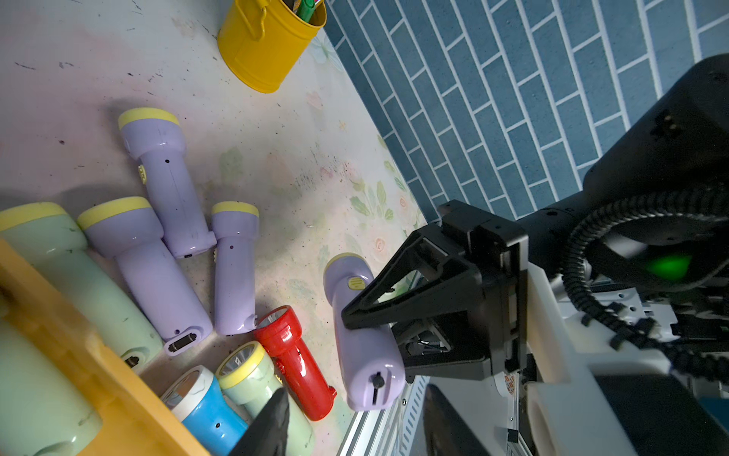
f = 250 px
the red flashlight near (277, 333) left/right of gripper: left
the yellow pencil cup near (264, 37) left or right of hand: left
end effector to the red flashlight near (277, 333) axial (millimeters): 128
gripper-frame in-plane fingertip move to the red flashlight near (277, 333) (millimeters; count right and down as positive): [-79, 102]
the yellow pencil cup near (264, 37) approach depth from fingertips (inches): 11.9
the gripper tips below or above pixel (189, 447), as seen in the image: above
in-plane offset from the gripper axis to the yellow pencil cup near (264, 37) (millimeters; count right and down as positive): [-106, -155]
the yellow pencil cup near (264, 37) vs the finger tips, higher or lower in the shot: higher
